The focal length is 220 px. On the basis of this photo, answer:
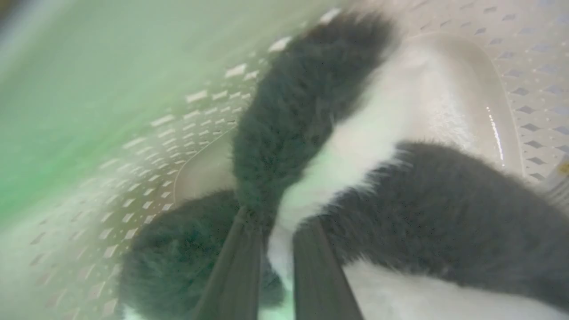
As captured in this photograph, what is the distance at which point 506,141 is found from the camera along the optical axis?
0.464ft

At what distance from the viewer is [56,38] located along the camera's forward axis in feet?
0.48

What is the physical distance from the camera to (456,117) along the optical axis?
0.482ft

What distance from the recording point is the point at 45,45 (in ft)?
0.48
